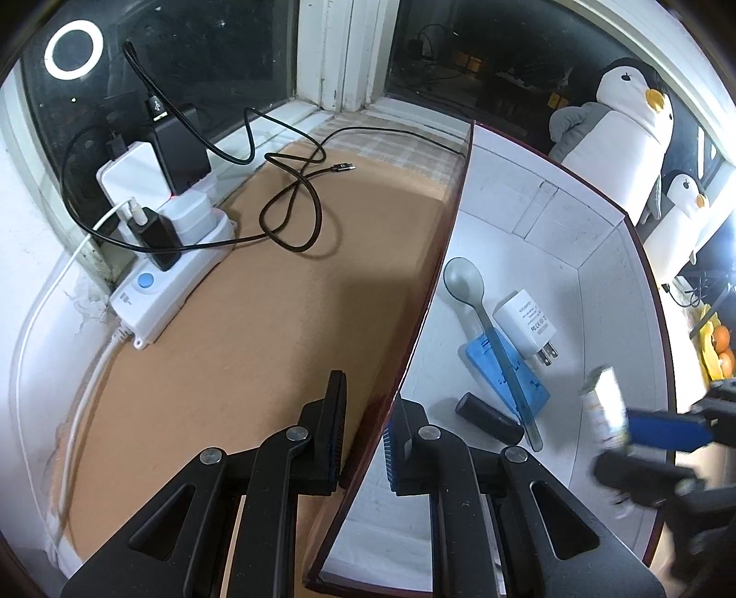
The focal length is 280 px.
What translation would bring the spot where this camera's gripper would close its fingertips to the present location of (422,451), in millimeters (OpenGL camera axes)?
(17, -7, 57)

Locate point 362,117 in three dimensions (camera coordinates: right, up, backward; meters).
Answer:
(-0.001, 0.305, -0.383)

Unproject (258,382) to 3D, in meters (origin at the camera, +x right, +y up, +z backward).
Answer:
(-0.068, -0.049, -0.173)

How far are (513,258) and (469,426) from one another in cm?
17.4

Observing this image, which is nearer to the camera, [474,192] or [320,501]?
[320,501]

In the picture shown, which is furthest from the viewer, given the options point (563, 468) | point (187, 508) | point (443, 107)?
point (443, 107)

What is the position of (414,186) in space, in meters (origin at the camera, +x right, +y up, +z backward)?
(0.058, 0.136, -0.295)

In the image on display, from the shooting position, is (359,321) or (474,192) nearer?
(359,321)

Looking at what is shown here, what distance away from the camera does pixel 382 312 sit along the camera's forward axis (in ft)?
0.690

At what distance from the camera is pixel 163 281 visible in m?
0.171

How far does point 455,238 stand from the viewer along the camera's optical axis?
256 millimetres

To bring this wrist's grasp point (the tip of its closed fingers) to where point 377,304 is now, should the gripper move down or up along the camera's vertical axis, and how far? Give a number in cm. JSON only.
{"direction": "up", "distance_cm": 3.7}

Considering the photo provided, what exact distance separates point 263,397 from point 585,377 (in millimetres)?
271

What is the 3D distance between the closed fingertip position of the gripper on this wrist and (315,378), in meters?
0.059

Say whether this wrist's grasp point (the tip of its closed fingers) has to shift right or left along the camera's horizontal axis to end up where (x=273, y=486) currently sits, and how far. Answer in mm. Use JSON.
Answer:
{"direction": "left", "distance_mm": 22}

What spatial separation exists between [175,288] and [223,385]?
81mm

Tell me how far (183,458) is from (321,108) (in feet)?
1.594

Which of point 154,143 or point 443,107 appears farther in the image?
point 443,107

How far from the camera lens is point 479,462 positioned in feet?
0.227

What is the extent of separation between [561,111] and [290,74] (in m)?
0.389

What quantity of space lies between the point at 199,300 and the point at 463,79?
0.478 m

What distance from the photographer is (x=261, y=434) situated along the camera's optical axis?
15.7 cm

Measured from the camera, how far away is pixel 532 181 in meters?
0.216

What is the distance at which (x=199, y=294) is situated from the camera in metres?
0.199

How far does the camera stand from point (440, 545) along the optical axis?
0.042 meters

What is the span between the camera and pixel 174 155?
5.91 inches

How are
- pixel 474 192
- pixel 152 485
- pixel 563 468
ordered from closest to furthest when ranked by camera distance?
1. pixel 152 485
2. pixel 563 468
3. pixel 474 192
